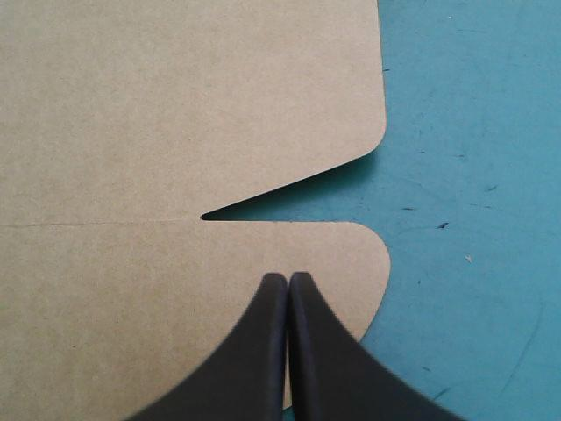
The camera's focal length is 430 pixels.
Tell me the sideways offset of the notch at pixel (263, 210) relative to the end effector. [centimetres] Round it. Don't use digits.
left one centimetre
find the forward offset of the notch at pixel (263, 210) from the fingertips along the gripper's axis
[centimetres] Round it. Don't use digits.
eleven centimetres
